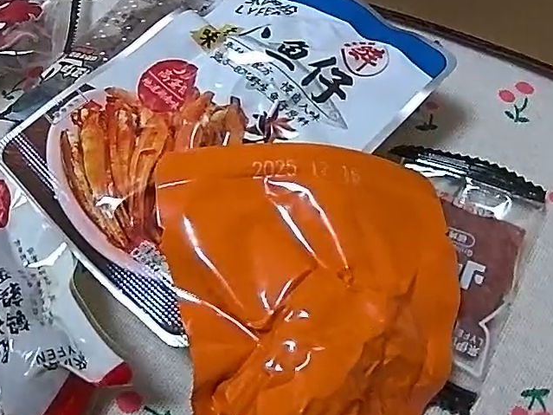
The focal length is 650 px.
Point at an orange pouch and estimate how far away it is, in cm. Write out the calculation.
Position in the image: (311, 260)
Endpoints: (193, 388), (450, 366)
Apparent span = sqrt((450 - 193)^2 + (388 - 366)^2) = 258 px
Real span ≈ 5.7 cm
Depth = focal length * real span / apparent span = 650 * 5.7 / 258 = 14.4 cm
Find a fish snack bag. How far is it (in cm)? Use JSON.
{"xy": [286, 57], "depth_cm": 16.8}
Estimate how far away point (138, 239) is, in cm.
15.0
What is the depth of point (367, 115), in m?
0.169
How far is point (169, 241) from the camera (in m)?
0.146
